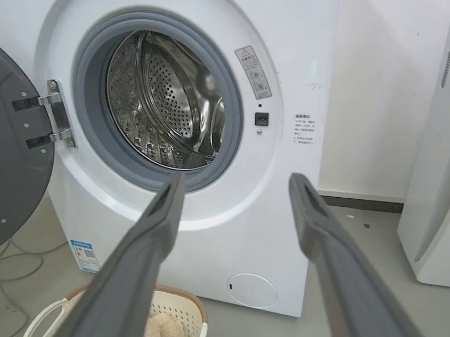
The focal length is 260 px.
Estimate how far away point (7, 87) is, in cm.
43.5
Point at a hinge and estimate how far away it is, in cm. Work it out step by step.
Pixel: (52, 100)
Endpoints: (46, 85), (61, 140)
Size in the image = √((61 − 46)² + (140 − 85)²) = 57 px
Actual size ≈ 11.0 cm
Distance = focal length × actual size ÷ size in the image = 260 × 11.0 ÷ 57 = 50.2 cm
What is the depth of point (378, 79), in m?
0.79
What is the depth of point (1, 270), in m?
0.78
